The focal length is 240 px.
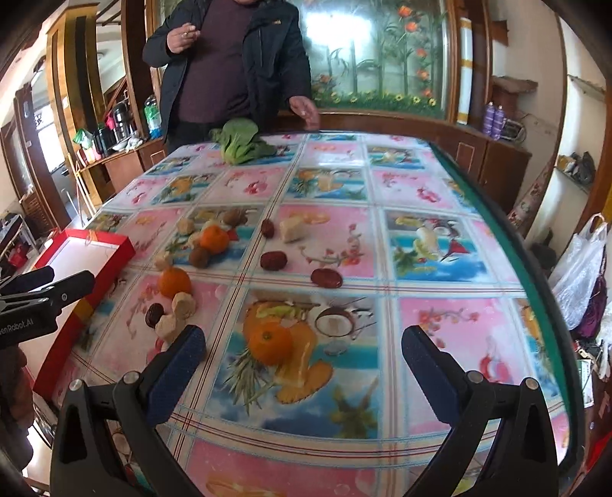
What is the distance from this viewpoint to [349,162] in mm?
445

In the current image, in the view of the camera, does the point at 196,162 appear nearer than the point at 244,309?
No

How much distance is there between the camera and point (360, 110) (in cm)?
108.1

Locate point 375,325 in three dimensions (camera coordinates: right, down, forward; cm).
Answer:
(6.1, 5.6, 18.6)

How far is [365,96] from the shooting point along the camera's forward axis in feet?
3.504

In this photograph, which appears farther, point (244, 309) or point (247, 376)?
point (244, 309)

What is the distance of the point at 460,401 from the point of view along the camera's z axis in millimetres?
53

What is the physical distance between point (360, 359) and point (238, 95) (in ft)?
2.714

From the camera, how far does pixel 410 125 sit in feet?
3.515

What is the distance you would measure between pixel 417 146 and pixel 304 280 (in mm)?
496

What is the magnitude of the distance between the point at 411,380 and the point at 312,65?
1438 millimetres

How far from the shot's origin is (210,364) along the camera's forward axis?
6.52 inches

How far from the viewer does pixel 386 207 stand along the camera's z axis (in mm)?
313

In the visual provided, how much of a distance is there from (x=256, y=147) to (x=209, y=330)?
0.397 metres

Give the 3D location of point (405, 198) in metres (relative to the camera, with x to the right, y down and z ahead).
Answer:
(0.157, -0.093, 0.333)

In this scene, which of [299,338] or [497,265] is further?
[497,265]

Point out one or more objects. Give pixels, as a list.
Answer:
- fruit-print tablecloth (440, 344)

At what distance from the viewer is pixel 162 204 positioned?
379mm
